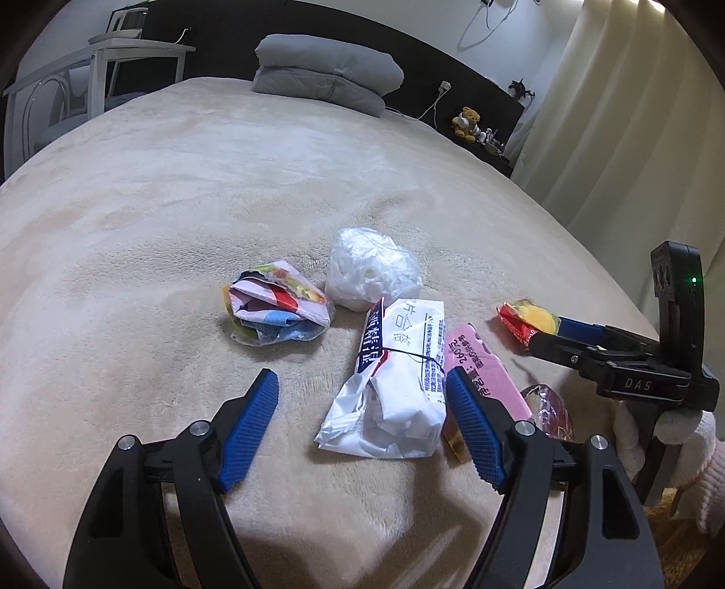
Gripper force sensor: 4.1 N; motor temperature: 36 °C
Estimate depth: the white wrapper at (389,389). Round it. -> 10 cm
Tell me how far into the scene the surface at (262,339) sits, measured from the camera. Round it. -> 12 cm
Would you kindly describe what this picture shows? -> Several crumpled wrappers and small packages lie on a beige bed in front of black grippers with blue pads, one of them held by a gloved hand.
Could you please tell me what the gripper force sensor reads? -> 4.1 N
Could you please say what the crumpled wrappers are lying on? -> On the beige bed
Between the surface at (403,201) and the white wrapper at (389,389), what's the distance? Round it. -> 23 cm
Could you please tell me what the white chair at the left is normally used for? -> It is normally used for sitting on.
